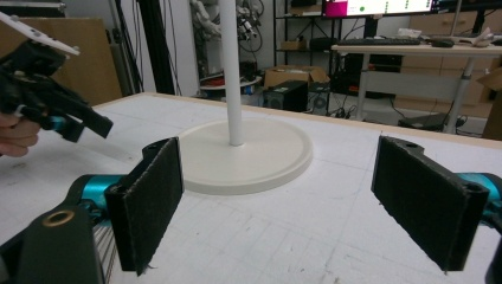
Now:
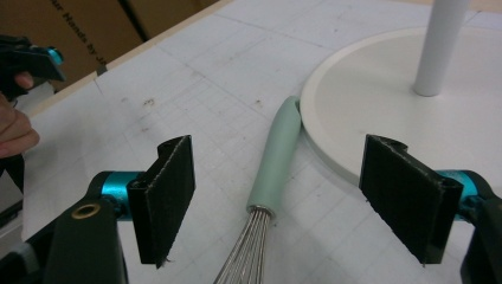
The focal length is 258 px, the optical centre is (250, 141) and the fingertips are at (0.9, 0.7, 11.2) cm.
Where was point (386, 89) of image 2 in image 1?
[216, 144]
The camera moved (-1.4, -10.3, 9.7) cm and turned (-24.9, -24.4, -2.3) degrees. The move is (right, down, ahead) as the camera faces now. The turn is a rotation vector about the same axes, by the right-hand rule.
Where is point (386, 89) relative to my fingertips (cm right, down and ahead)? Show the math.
Match in image 1: (216, 144)
Lens distortion: small
With the camera's turn undone = (216, 144) rotated by (24.9, 24.4, 2.3) degrees = (335, 22)
Parallax in y = 22 - 89 = -67 px
Pixels from centre = 22 - 141 = -119 px
Depth = (focal length * move down - pixels from centre * move ahead) / parallax = (258 * (-10.3) - (-119) * 9.7) / (-67) = (-2657.4 - (-1154.3)) / (-67) = -1503.1 / (-67) = 22.4 cm
Right of the camera = (x - centre x) * depth / focal length = (386 - 250) * 22.4 / 258 = 11.8 cm
Down from the camera = (y - centre y) * depth / focal length = (89 - 141) * 22.4 / 258 = -4.5 cm
Offset = (right, down, depth) - fingertips = (11.8, -4.5, 22.4) - (0.9, 0.7, 11.2) = (10.9, -5.2, 11.2) cm
If I closed now, would that point be between the fingertips? no
